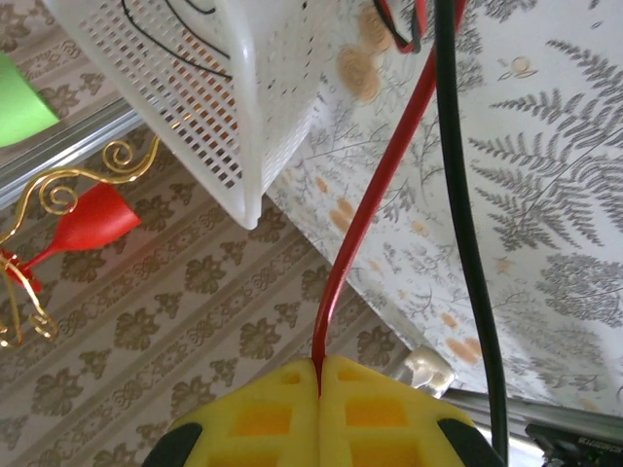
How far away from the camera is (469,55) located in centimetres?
19.2

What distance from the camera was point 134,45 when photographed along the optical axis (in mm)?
387

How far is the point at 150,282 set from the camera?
621mm

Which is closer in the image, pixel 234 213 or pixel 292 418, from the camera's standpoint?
pixel 292 418

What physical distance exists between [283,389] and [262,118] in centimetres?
14.4

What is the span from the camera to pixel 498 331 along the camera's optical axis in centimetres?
34.4

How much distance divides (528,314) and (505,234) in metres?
0.083

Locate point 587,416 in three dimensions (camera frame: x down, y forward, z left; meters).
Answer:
(0.159, 0.326, -0.237)

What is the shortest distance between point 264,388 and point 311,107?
0.280 meters

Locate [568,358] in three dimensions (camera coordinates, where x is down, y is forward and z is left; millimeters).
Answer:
(97, 291, -198)

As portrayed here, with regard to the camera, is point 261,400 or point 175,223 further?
point 175,223

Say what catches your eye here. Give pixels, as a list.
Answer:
- red cable (389, 146)
- black cable (466, 224)

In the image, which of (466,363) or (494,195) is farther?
(466,363)

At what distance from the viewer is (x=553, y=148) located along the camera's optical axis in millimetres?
190

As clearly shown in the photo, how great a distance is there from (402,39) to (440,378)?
1.400 feet

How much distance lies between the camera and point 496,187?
0.236m

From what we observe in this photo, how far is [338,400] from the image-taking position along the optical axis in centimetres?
7.0

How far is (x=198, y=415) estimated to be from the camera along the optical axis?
66 millimetres
